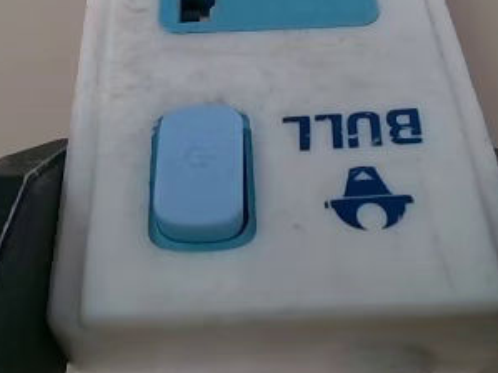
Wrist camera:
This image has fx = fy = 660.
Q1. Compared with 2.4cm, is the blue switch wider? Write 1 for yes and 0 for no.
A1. 0

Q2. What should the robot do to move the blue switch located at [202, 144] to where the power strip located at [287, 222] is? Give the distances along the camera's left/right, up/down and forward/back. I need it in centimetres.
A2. right 1.0cm / down 0.9cm / back 0.3cm

